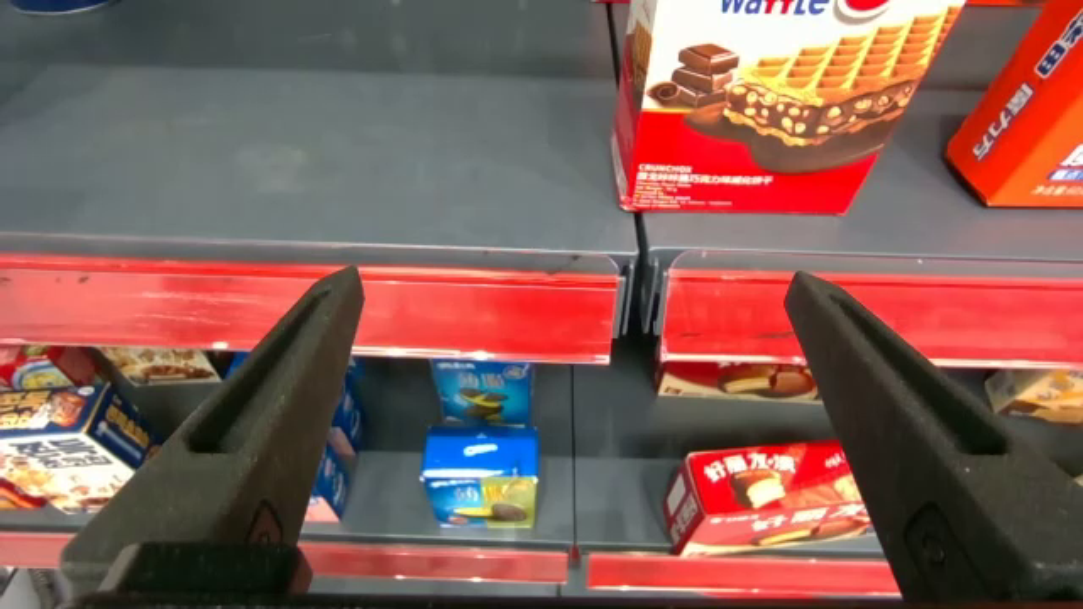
Prompt: If this image loads line by line from the top down, which of the glossy red price rail at 532,315 or the blue biscuit packet at 479,464 appears on screen first?
A) the glossy red price rail
B) the blue biscuit packet
Response: A)

Prompt: Which side of the chocolate-wafer carton at 769,83 do I nudge, right or left, so it ends up farther from the middle of the image?
A) right
B) left
Response: B)

